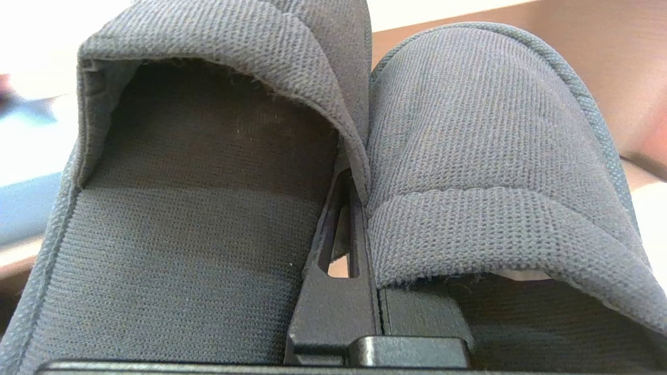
Along the camera's viewing axis, the point at x=633, y=91 is 931 mm out.
Along the camera's viewing axis, the point at x=653, y=197 is 994 mm out.
Along the camera's viewing axis, the point at x=607, y=75 is 950 mm out.
Along the camera's viewing axis, the point at x=651, y=176 is 1038 mm out.
Along the camera's viewing axis, the point at x=657, y=133 is 945 mm out.
Along the camera's viewing axis, the point at x=595, y=64 is 958 mm out.
The point at x=640, y=180 has a depth from the camera of 1022 mm.
distance from the point at x=657, y=133 to the point at x=653, y=197 is roughly 191 mm
